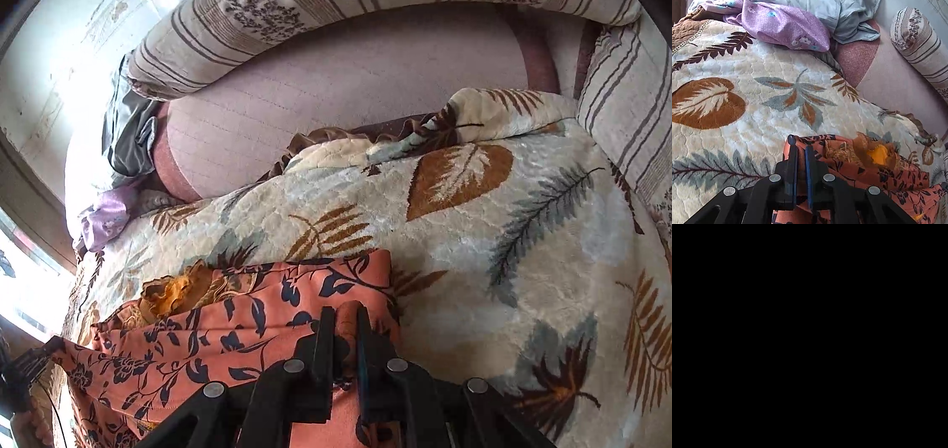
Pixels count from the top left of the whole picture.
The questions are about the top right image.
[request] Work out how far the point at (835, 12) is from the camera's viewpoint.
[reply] 30.8 centimeters.
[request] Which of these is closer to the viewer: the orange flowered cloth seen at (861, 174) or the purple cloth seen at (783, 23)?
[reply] The orange flowered cloth.
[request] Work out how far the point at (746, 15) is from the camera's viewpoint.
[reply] 25.8 centimeters.
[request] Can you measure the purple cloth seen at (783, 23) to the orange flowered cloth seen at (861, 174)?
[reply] 32.3 centimeters.
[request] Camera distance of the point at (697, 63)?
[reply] 22.2 centimeters.
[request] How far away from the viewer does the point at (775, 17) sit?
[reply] 27.2 centimeters.
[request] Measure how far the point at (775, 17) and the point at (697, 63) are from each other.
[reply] 19.6 centimeters.
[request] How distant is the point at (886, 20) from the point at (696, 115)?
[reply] 71.4 centimeters.
